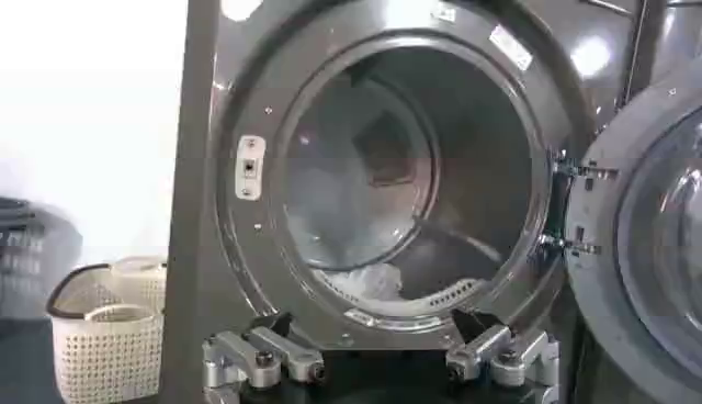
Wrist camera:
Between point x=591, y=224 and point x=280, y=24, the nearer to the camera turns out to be point x=280, y=24.
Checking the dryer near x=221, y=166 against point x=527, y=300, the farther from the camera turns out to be point x=527, y=300.
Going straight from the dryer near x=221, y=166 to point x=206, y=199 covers 1.8 cm.
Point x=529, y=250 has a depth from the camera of 22.7 cm.
